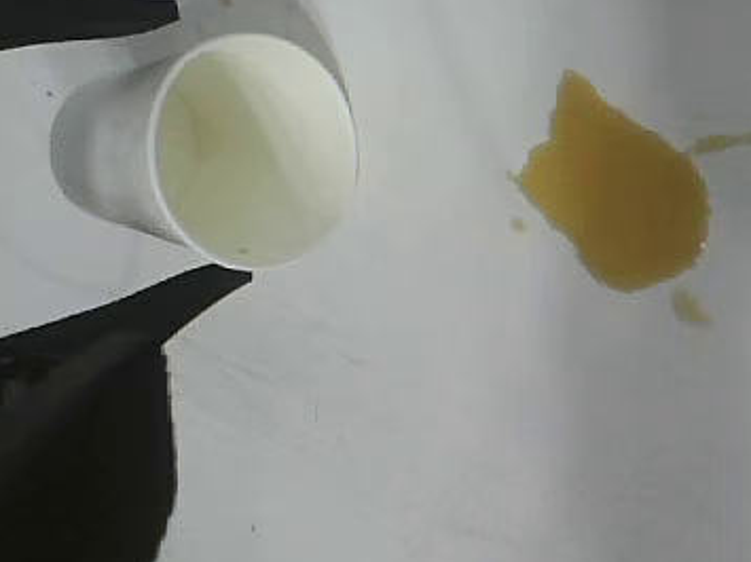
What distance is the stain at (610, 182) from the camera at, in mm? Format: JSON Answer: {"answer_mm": 290}
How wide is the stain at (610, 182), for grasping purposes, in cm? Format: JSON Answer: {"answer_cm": 5.2}
